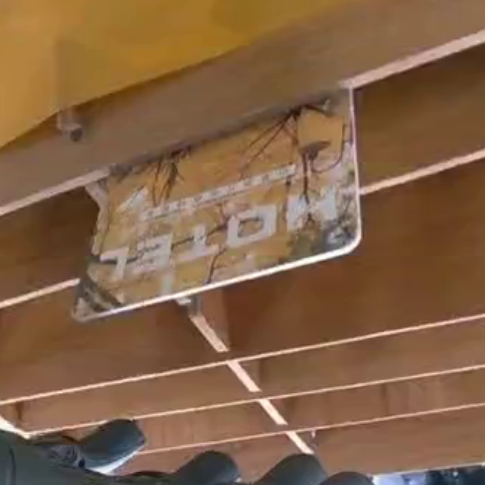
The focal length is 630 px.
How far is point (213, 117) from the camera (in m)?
0.128
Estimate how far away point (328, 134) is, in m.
0.114
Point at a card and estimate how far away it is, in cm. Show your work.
Pixel: (225, 207)
Endpoints: (93, 242), (357, 170)
Size in the image = sqrt((357 - 93)^2 + (242 - 170)^2) = 274 px
Real size ≈ 5.3 cm
Depth = focal length * real size / size in the image = 630 * 5.3 / 274 = 12.2 cm
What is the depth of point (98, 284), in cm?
11.9
